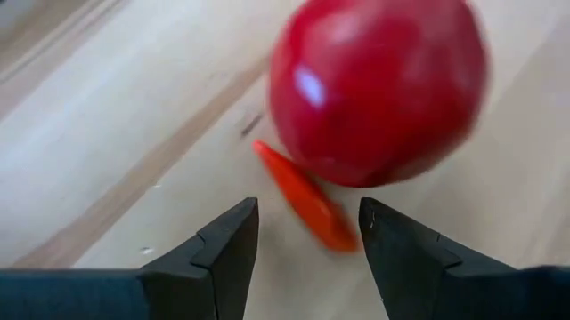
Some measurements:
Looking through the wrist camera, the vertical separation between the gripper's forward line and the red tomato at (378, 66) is 5.4 cm up.
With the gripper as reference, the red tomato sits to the right.
